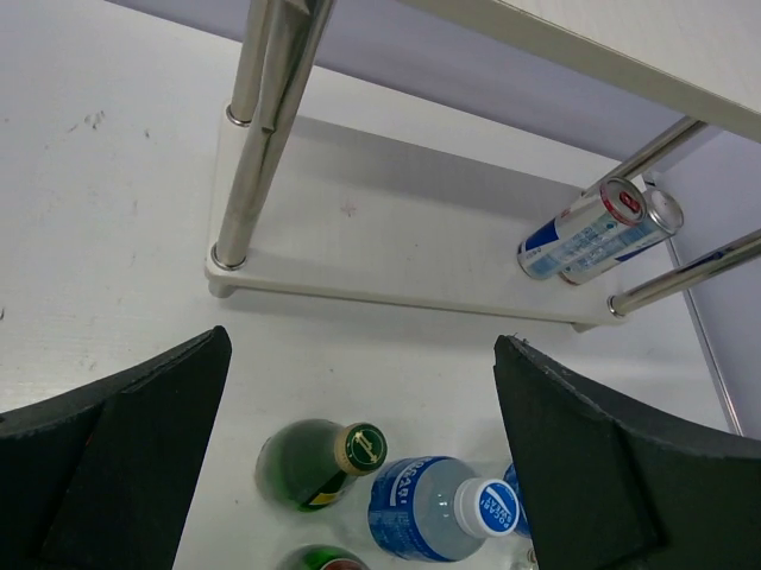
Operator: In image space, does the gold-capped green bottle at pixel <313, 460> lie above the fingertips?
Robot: no
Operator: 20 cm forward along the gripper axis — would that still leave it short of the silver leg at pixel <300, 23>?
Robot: no
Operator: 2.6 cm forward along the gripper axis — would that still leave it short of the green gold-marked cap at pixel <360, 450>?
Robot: no
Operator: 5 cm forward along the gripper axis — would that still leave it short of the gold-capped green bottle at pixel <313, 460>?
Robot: no
